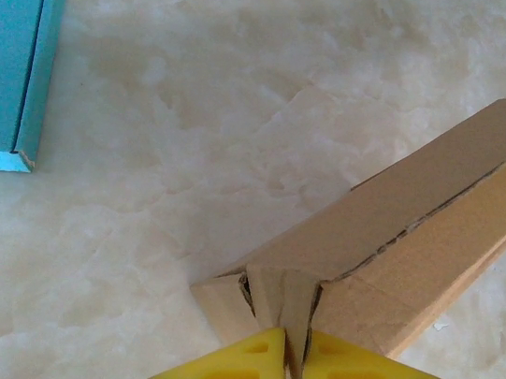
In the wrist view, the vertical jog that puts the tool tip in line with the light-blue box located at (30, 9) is 9 cm up.
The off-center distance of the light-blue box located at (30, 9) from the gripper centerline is 16 cm to the left.
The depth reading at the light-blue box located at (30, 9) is 22 cm.
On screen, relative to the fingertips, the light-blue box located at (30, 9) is higher.
